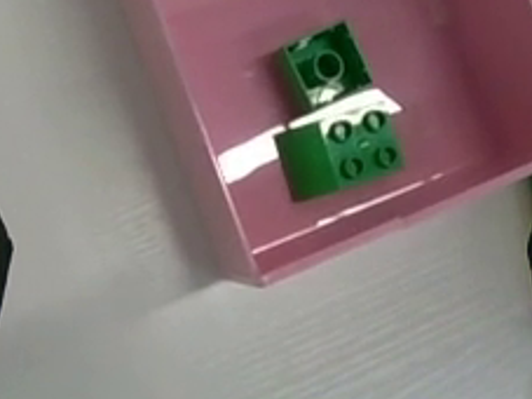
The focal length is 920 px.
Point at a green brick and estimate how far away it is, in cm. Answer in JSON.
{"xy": [340, 151], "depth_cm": 39.3}
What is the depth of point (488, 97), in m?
0.43
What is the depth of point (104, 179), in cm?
38.3
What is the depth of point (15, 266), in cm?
36.8
